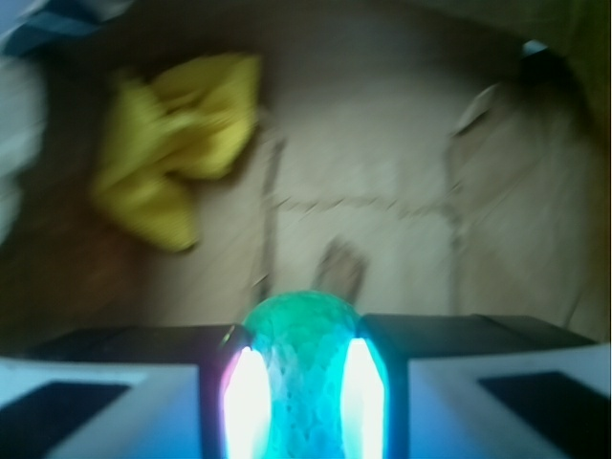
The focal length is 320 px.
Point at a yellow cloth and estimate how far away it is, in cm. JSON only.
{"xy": [184, 124], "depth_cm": 14.2}
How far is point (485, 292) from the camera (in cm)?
15.9
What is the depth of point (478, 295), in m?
0.160
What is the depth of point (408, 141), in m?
0.174
